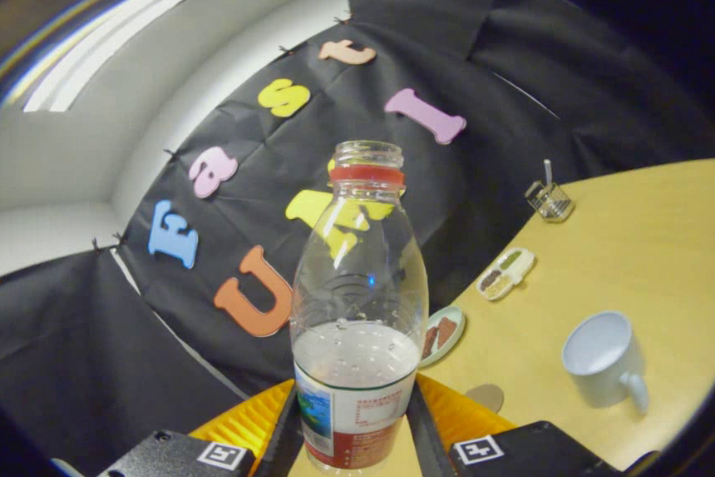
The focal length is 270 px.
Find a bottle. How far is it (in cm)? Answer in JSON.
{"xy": [358, 315], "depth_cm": 9.6}
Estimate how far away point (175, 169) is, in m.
1.02
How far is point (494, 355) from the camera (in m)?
0.41
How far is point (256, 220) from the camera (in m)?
0.94
